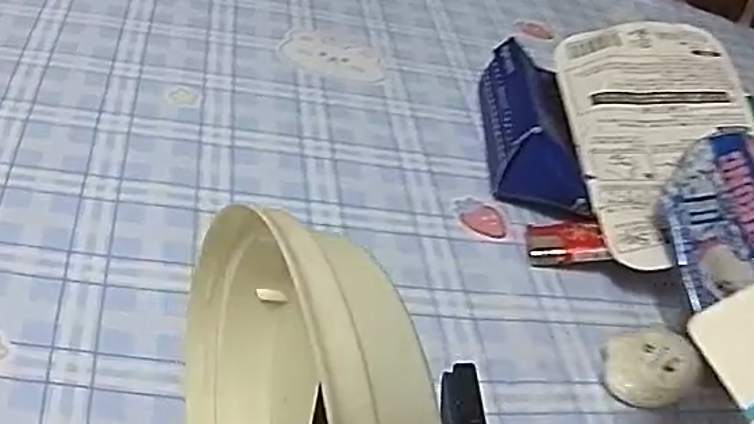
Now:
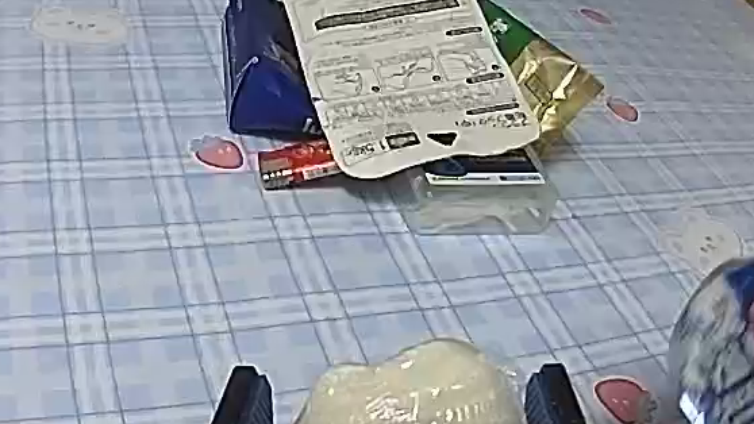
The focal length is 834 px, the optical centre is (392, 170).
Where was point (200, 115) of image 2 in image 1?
[462, 174]
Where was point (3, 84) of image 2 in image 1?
[255, 108]
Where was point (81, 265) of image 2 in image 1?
hidden
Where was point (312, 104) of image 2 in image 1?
[585, 183]
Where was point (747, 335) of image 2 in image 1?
moved
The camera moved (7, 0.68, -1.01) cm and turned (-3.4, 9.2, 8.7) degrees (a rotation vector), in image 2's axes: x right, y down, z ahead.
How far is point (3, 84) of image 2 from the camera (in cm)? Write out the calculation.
Match in image 1: (255, 108)
Lens distortion: too large to triangulate
Estimated depth: about 42.7 cm
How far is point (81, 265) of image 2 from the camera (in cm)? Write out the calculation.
Match in image 1: hidden, so can't triangulate
Estimated depth: about 33.9 cm
